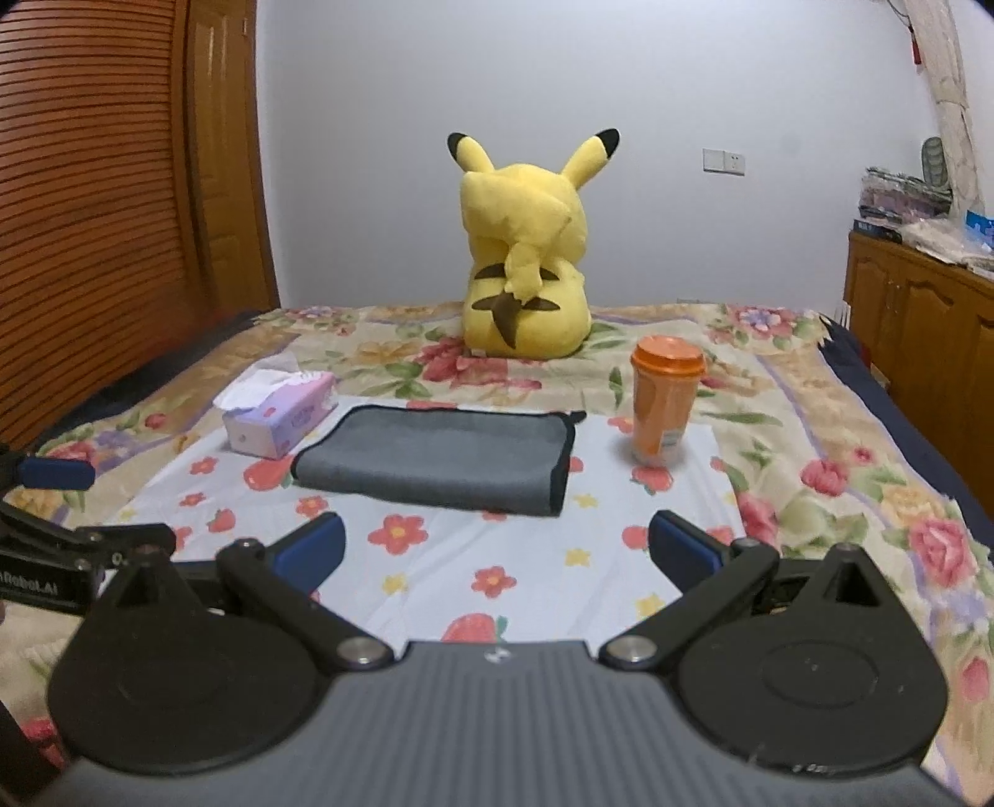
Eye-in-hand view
In the wrist camera image, does the tissue box at [267, 429] need to be moved right or left to be at the orange cup?
Right.

Should the yellow plush toy go down or up in the frame in order to reach the tissue box at [267, 429]?
Down.

Which way, left or right, should the tissue box at [267, 429] be dragged across the image to reach the yellow plush toy?
Right.

